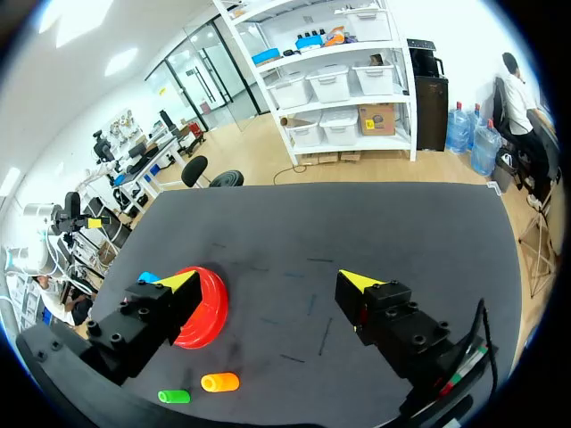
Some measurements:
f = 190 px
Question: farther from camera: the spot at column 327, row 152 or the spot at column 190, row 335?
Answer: spot at column 327, row 152

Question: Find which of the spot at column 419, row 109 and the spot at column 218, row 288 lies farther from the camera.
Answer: spot at column 419, row 109

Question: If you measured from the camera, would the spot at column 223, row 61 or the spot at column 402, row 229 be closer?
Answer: spot at column 402, row 229

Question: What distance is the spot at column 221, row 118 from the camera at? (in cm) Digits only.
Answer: 376.3

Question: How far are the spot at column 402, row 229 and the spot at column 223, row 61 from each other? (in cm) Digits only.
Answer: 381.9

